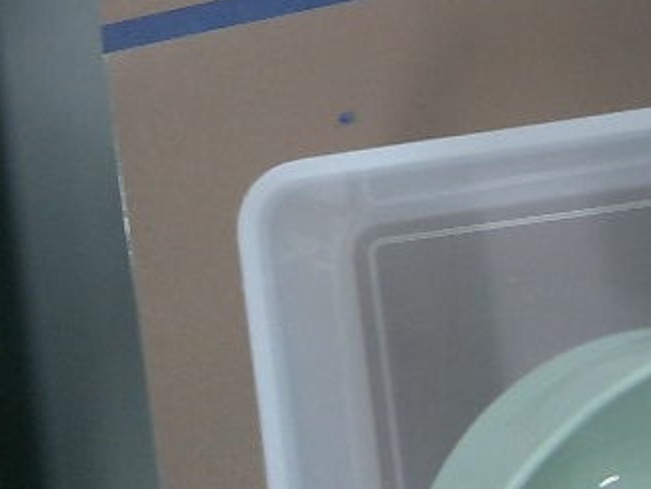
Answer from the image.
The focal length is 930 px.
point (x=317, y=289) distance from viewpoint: 30.7 cm
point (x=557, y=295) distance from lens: 29.5 cm
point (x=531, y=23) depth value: 29.7 cm
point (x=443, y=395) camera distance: 30.3 cm
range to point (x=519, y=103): 29.8 cm
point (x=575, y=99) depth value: 29.5 cm
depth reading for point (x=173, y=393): 32.4 cm
